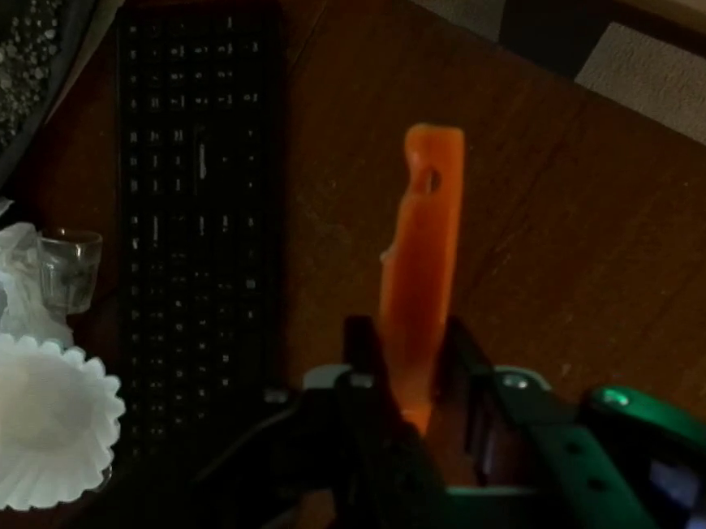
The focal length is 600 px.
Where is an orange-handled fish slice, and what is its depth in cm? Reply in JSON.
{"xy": [419, 258], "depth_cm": 15.2}
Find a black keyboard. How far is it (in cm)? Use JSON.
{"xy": [200, 67], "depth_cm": 45.7}
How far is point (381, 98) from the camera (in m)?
0.442
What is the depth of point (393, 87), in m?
0.439
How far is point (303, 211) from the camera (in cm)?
46.3
